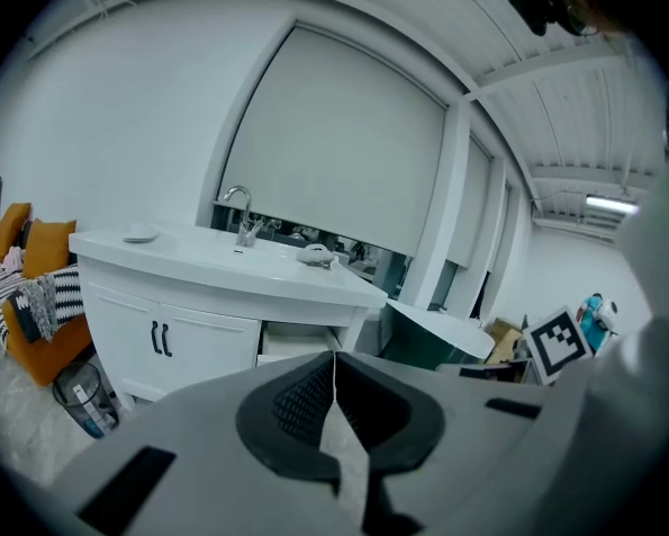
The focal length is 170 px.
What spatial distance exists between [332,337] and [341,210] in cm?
85.8

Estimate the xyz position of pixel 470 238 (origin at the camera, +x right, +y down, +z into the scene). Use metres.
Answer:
(1.642, -0.363, 1.725)

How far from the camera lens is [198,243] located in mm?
520

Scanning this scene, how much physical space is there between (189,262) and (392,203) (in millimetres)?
1337

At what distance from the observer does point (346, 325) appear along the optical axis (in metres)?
0.561

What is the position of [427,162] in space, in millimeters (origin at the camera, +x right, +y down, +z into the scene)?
(849, -958, 1293)

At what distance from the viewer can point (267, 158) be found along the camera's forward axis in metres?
0.908

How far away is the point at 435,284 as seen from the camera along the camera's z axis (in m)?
1.390

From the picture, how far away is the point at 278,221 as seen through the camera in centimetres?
116.1

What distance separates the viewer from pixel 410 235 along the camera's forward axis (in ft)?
4.575

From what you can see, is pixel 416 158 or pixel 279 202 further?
pixel 416 158

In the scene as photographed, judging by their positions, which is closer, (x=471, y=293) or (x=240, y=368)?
(x=240, y=368)

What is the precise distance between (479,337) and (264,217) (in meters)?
1.776

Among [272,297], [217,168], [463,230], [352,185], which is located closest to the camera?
[272,297]

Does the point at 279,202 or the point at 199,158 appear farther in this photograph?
the point at 279,202

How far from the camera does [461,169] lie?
123.8 cm

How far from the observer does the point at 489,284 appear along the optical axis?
82.37 inches

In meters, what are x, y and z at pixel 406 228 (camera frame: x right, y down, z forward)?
(0.610, -0.339, 1.360)

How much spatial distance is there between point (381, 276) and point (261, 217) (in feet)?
4.413

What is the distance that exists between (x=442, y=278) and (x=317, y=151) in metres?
1.958

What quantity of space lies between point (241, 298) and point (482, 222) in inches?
102.44

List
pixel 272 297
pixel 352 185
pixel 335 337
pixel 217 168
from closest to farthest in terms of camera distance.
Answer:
pixel 272 297 < pixel 335 337 < pixel 217 168 < pixel 352 185

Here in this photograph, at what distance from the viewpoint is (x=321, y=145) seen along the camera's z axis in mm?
994
